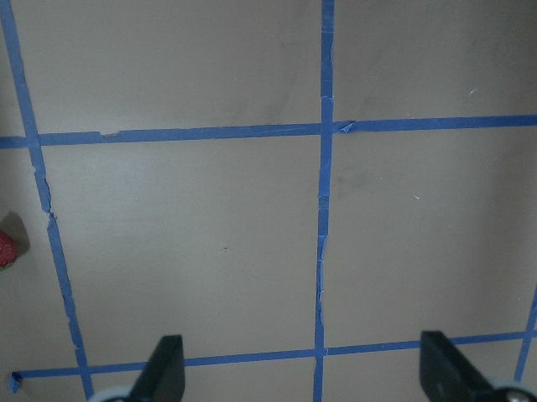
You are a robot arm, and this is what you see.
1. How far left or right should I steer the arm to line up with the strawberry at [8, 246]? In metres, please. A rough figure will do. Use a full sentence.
With respect to the gripper tips, the lateral displacement of the strawberry at [8, 246] is 0.23 metres to the left.
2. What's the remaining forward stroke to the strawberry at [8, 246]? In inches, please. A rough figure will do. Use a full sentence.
The forward distance from the fingertips along the approach axis to the strawberry at [8, 246] is 6 inches.
